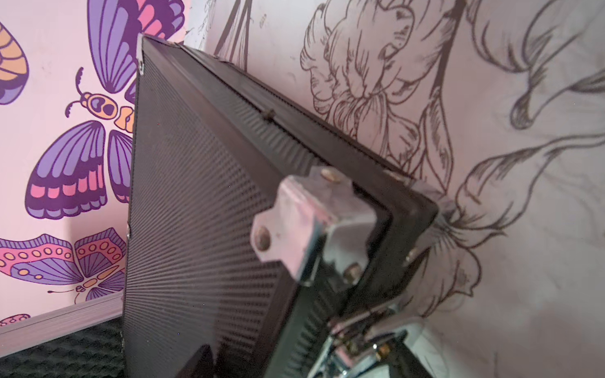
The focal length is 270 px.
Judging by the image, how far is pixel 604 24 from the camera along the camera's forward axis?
0.223ft

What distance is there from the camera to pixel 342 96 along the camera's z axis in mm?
133

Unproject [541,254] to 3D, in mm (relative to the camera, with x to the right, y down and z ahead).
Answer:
(66, 17, 76)

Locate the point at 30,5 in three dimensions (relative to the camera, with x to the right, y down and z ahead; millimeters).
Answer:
(-260, -162, 269)

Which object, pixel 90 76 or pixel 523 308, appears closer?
pixel 523 308

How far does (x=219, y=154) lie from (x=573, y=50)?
0.101 meters

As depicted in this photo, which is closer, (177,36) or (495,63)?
(495,63)

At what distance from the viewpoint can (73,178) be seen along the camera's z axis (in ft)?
1.250

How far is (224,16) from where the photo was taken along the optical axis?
0.235 meters

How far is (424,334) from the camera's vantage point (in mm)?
100

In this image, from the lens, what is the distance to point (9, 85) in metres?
0.295

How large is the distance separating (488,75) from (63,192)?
0.496 m

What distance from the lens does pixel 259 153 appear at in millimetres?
78

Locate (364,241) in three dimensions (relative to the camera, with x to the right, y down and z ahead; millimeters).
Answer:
(14, 11, 63)

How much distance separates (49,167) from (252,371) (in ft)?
1.420

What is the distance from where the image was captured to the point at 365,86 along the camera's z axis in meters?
0.122

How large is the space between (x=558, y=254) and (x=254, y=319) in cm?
8.3

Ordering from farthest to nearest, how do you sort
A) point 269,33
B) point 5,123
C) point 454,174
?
point 5,123
point 269,33
point 454,174

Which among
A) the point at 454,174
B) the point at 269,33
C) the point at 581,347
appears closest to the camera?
the point at 581,347

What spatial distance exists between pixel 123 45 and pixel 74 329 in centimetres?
30.1

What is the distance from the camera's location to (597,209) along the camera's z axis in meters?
0.068

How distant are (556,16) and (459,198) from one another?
5.0 centimetres

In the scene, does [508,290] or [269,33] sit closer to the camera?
[508,290]
